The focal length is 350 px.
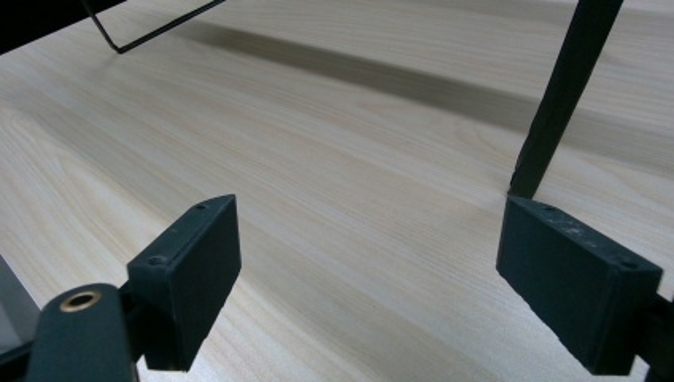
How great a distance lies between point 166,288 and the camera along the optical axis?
0.065 metres

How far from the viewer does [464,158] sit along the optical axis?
0.302 meters

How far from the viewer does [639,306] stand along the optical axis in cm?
6.6

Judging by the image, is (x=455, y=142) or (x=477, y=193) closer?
(x=477, y=193)

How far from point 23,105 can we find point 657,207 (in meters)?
0.699

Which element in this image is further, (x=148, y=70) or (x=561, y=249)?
(x=148, y=70)

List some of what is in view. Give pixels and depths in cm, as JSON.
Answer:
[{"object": "black shelf leg", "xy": [560, 96], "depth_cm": 19.4}]

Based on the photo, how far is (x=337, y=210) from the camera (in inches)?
10.94

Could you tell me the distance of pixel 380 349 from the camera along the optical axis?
203 mm

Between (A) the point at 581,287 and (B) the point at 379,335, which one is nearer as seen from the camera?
(A) the point at 581,287

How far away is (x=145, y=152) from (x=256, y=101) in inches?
5.22

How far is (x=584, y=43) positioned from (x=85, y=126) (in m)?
0.487

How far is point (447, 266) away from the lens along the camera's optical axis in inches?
9.21

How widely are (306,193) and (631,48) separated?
1.342ft

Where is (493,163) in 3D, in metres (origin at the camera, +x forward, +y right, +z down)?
(0.294, 0.134, -0.023)

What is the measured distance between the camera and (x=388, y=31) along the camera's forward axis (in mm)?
495

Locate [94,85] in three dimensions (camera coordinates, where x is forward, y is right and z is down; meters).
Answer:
(0.482, -0.340, -0.148)

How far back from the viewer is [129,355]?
0.164ft
